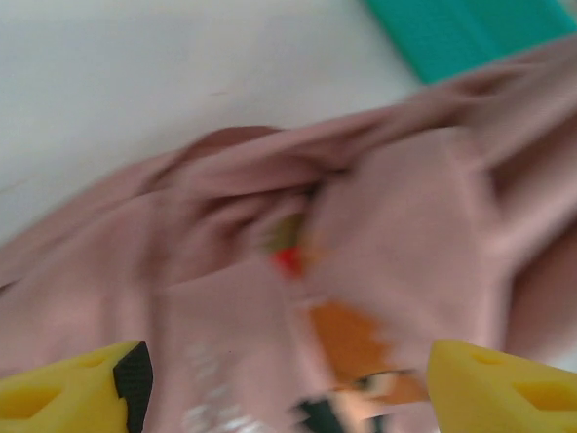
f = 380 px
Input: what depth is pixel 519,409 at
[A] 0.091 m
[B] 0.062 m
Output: B
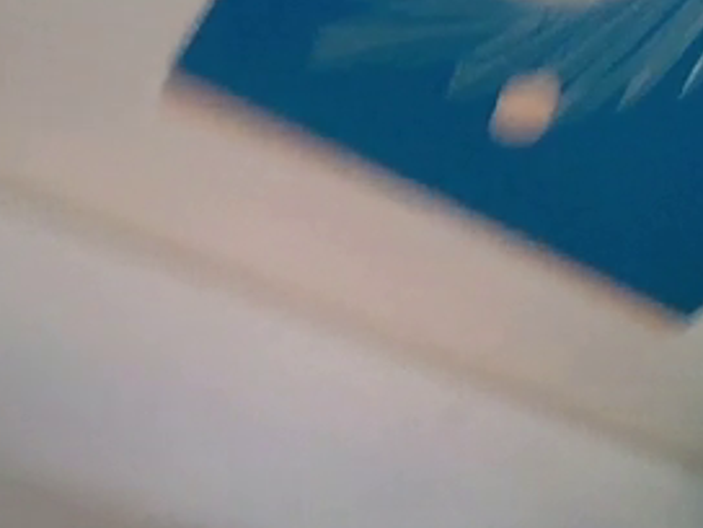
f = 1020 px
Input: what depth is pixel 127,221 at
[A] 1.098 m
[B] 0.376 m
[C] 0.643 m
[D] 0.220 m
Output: C
